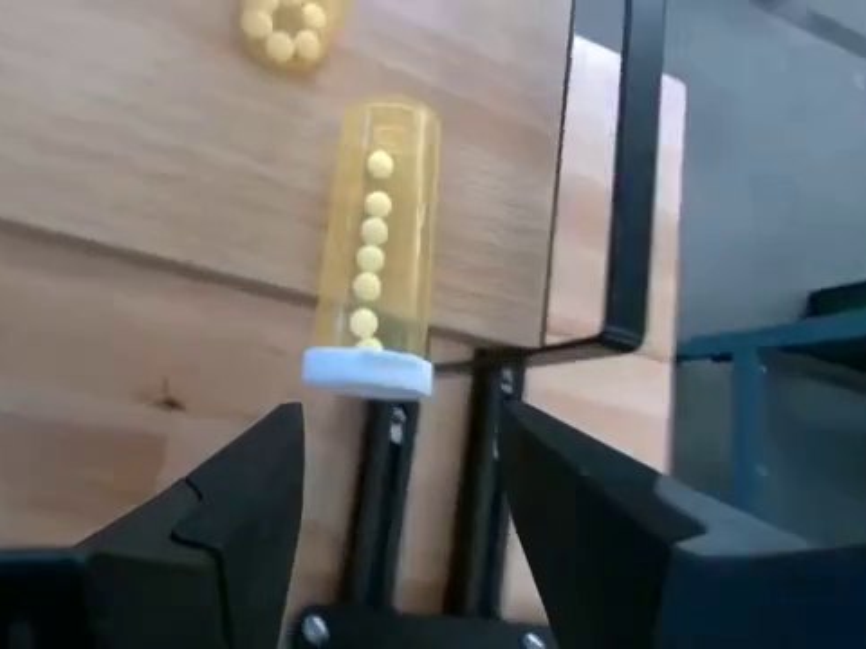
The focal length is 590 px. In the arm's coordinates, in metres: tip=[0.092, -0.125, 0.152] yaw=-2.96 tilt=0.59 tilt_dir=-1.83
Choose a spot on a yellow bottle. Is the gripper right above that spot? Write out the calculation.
Yellow bottle: pixel (367, 361)
Where the gripper would land: (277, 423)
Gap right in the picture ≈ -0.006 m (measured parallel to the ground, though from here the point appears right of the landing spot)
Gap up in the picture ≈ 0.012 m
Picture right, in the arm's axes = (cos(yaw), sin(yaw)) = (cos(-2.96), sin(-2.96)) = (-0.984, -0.181)
Picture up, in the arm's axes = (-sin(yaw), cos(yaw)) = (0.181, -0.984)
Move = gap right × picture right + gap up × picture up = -0.006 × (-0.984, -0.181) + 0.012 × (0.181, -0.984) = (0.008, -0.011) m
New position = tip + move = (0.092, -0.125) + (0.008, -0.011) = (0.100, -0.136) m
Length of the move = √(0.008² + (-0.011)²) = 0.014 m
Lined up (within 0.02 m)? 0.014 < 0.02, so yes
